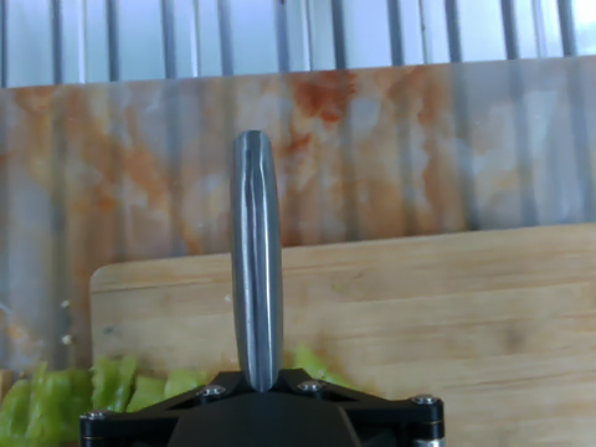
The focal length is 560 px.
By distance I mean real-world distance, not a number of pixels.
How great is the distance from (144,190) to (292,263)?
0.382ft

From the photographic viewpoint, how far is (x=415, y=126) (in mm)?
401

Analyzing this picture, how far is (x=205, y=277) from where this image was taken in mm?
365

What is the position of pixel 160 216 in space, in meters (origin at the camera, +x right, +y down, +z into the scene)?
(-0.096, -0.005, 0.386)

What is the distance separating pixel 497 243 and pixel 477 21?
0.530 ft

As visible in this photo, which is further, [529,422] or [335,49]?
[335,49]

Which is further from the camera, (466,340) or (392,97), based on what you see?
(392,97)

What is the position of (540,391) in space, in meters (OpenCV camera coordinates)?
(0.155, 0.107, 0.367)

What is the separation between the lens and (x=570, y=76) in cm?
40.9

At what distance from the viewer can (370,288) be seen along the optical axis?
370mm

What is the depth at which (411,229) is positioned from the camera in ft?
1.285

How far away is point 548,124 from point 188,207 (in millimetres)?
258

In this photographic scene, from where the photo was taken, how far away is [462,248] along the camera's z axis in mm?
376

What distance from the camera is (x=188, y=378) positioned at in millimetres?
342

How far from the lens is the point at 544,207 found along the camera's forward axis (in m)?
0.397

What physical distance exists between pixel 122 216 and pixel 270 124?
0.400 feet

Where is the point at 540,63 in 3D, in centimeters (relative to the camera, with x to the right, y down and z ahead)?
(17.1, -11.3, 41.0)

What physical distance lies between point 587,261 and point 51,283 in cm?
35.8

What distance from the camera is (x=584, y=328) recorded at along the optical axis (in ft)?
1.224

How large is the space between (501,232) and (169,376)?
233 millimetres
